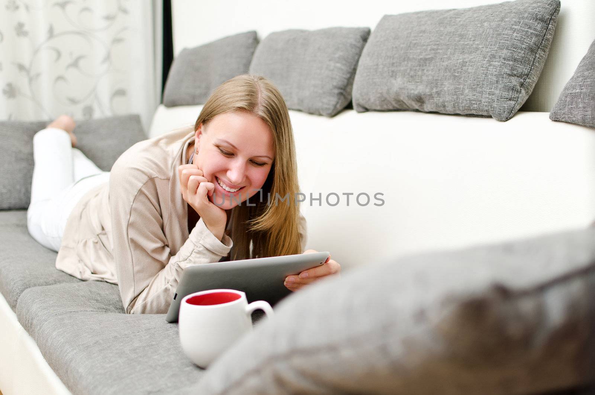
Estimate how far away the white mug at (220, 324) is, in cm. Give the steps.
Edges: (192, 362), (267, 301)
True size ~ 14.2 cm
Size in pixels = sqrt((267 - 192)**2 + (362 - 301)**2) = 97 px
Focal length ~ 510 px
Distance from the camera = focal length * true size / size in pixels = 510 * 14.2 / 97 = 74.7 cm
